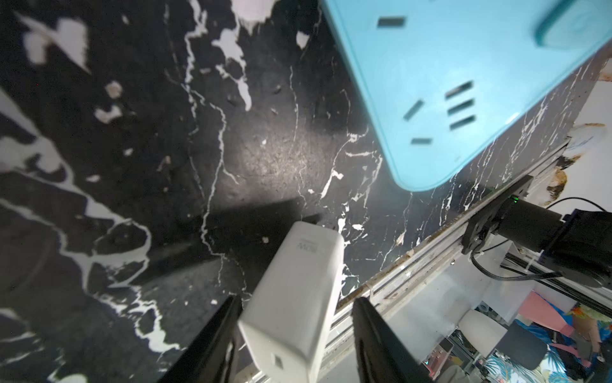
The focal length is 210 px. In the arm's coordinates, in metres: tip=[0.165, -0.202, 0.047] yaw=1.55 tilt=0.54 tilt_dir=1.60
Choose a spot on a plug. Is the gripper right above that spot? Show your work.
Plug: at (298, 298)
Spot straight below the gripper: (299, 308)
Gap right in the image ≈ -0.001 m
Gap up in the image ≈ 0.007 m
Image right, in the arm's axes = (cos(yaw), sin(yaw)) = (cos(1.55), sin(1.55)) = (0.021, 1.000)
Image up, in the arm's axes = (-sin(yaw), cos(yaw)) = (-1.000, 0.021)
Move = gap right × image right + gap up × image up = -0.001 × (0.021, 1.000) + 0.007 × (-1.000, 0.021) = (-0.007, -0.001) m
Goal = tip + move = (0.165, -0.202) + (-0.007, -0.001) = (0.158, -0.203) m
Distance to move = √((-0.007)² + (-0.001)²) = 0.007 m
Lined up (within 0.02 m)? 0.007 < 0.02, so yes
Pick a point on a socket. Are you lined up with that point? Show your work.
Socket: at (447, 83)
Spot straight below the gripper: (299, 308)
Gap right in the image ≈ 0.048 m
Gap up in the image ≈ 0.085 m
Image right, in the arm's axes = (cos(yaw), sin(yaw)) = (cos(1.55), sin(1.55)) = (0.021, 1.000)
Image up, in the arm's axes = (-sin(yaw), cos(yaw)) = (-1.000, 0.021)
Move = gap right × image right + gap up × image up = 0.048 × (0.021, 1.000) + 0.085 × (-1.000, 0.021) = (-0.084, 0.050) m
Goal = tip + move = (0.165, -0.202) + (-0.084, 0.050) = (0.081, -0.152) m
Distance to move = √((-0.084)² + 0.050²) = 0.098 m
Lined up (within 0.02 m)? 0.098 ≥ 0.02, so no
